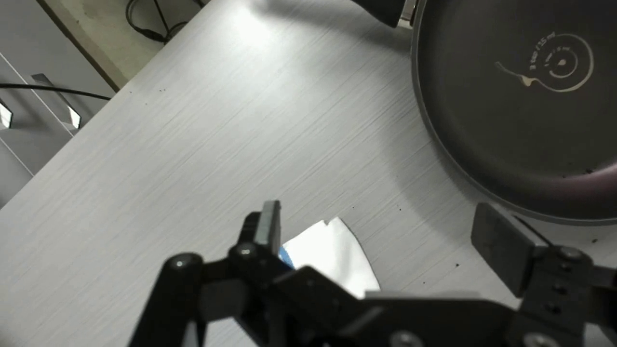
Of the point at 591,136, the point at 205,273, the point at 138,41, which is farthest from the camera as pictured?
the point at 138,41

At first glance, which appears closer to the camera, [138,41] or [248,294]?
[248,294]

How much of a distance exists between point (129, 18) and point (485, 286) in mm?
1476

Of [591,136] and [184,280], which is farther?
[591,136]

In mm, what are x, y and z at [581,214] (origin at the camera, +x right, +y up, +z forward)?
(236, -34, 308)

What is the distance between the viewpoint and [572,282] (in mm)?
96

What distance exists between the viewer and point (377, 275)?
399mm

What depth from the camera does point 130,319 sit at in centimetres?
44.4

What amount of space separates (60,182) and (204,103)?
0.214 m

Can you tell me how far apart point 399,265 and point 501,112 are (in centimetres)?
19.0

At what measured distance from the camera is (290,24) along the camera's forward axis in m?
0.380

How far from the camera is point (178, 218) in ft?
1.382

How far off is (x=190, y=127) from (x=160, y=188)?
83mm

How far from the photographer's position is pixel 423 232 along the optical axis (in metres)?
0.387

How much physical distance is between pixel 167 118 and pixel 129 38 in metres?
1.179

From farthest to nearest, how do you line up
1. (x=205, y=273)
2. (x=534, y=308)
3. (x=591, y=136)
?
(x=591, y=136) → (x=205, y=273) → (x=534, y=308)

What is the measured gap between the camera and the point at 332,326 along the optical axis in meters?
0.079

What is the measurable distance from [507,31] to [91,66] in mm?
1340

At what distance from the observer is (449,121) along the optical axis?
0.332 m

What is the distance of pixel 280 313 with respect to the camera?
0.095 m

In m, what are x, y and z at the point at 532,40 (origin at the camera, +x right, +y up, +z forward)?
(0.209, 0.125, 0.331)

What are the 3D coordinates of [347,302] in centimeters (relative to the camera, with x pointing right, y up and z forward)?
(0.9, -3.1, 8.6)

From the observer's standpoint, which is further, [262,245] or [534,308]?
[262,245]
